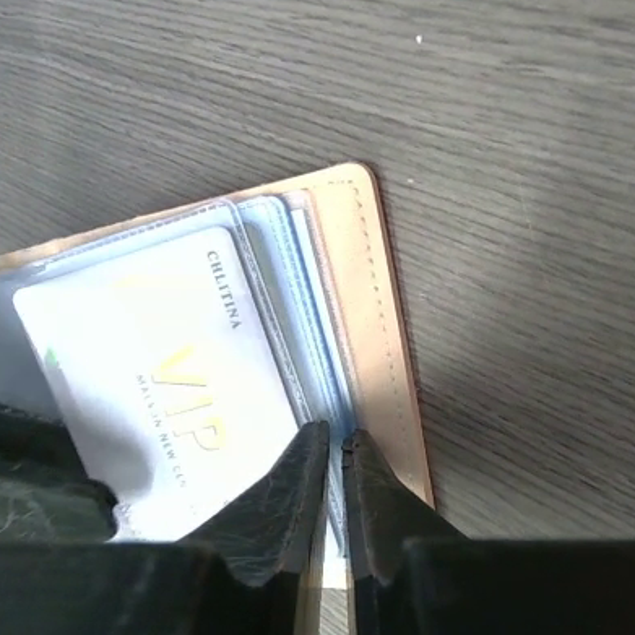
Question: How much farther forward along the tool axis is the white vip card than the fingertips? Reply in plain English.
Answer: Around 1.2 centimeters forward.

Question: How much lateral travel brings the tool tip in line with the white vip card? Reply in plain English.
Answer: Maybe 4.1 centimeters left.

